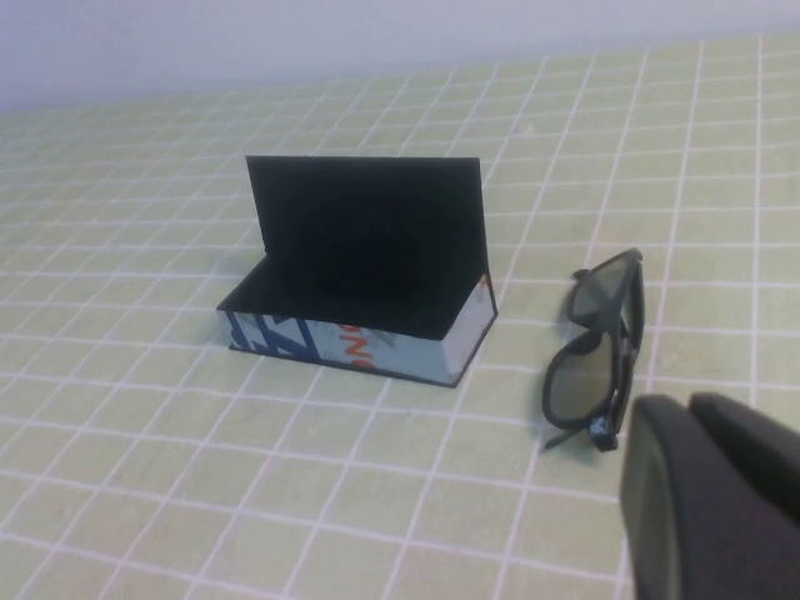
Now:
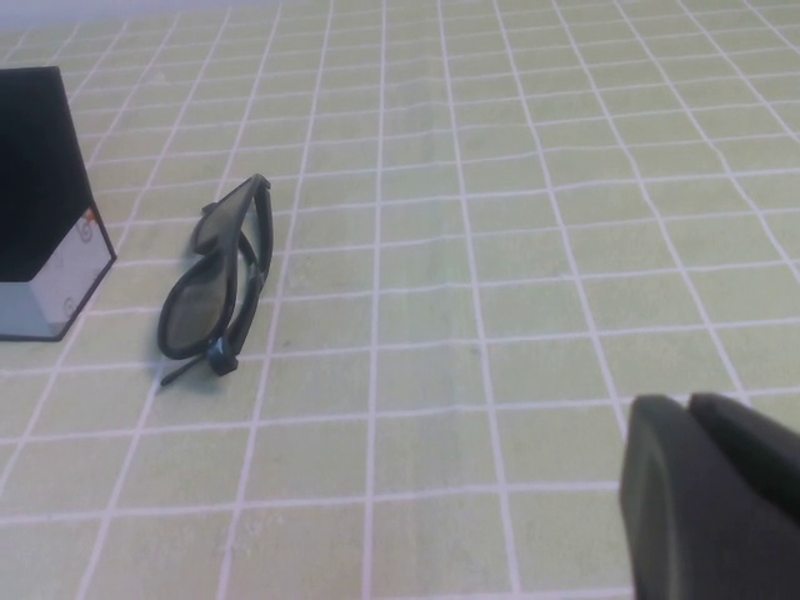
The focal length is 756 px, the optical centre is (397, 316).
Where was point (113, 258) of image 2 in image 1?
[495, 314]
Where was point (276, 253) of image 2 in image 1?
[647, 328]
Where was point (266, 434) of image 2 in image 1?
hidden
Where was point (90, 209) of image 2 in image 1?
[485, 275]
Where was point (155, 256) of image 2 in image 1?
[532, 317]
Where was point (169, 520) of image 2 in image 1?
[557, 579]
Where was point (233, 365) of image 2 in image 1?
[614, 444]
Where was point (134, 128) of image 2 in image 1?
[507, 181]
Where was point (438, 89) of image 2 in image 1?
out of view
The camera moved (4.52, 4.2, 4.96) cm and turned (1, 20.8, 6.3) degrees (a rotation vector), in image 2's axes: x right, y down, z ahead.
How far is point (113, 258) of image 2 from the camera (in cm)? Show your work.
Same point in image 1: (495, 314)
Lens distortion: small
Without the rotation = (495, 314) rotated by (-1, -20.8, -6.3) degrees = (217, 332)
Shift in x = 217 - 113 = 104 px
Pixels from centre = 217 - 397 = -180 px
Depth = (focal length · move right - pixels from centre · move ahead) / shift = (756 · 4.52 - (-180) · 4.96) / 104 = (3417.12 - (-892.8)) / 104 = 4309.92 / 104 = 41.4 cm
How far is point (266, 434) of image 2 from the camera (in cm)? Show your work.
Same point in image 1: hidden, so can't triangulate
Estimated depth ≈ 31.2 cm
